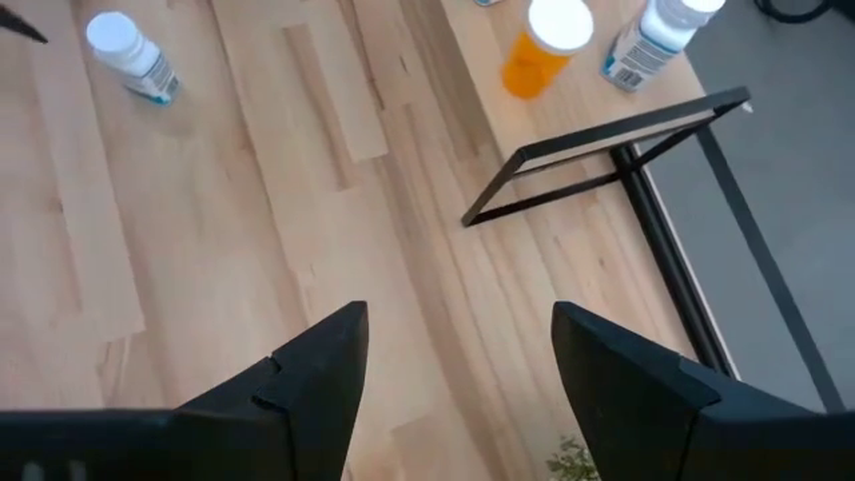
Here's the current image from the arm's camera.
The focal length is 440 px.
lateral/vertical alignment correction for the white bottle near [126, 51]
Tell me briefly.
Roughly 0.269m left and 0.080m up.
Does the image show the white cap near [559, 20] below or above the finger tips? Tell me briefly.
In the image, the white cap near [559, 20] is above the finger tips.
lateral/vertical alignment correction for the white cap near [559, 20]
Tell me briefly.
Roughly 0.077m right and 0.093m up.
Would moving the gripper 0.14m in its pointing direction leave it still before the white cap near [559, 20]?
yep
